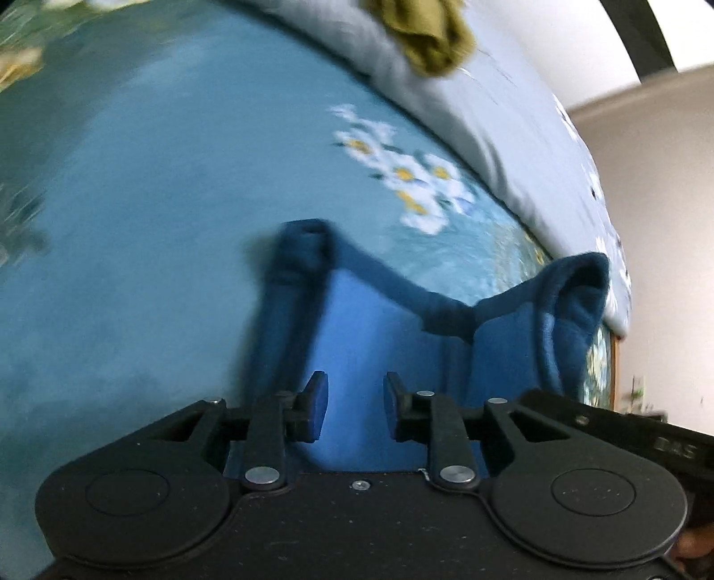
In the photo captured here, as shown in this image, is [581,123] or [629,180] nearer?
[629,180]

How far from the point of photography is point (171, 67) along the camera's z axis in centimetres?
21.7

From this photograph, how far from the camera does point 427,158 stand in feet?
1.38

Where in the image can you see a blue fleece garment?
[375,338]

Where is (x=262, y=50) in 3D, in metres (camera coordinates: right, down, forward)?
(-0.108, -0.272, 0.282)

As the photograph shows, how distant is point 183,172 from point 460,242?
339 millimetres

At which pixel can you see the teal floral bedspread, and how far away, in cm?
(133, 222), 19.2 cm

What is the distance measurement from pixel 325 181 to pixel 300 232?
0.09 m

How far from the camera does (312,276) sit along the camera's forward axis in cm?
24.0

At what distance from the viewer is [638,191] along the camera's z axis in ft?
6.29

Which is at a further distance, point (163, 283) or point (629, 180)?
point (629, 180)

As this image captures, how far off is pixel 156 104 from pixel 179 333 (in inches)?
7.64

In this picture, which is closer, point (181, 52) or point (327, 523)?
point (327, 523)

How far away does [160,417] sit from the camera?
7.16 inches

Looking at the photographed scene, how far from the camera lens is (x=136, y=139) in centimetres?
19.7

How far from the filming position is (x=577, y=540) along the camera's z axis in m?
0.04

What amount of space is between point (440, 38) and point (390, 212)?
247 mm

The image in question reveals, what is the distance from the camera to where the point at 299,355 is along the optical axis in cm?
21.6

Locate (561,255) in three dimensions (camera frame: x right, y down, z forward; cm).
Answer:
(42.5, -9.0, 61.5)
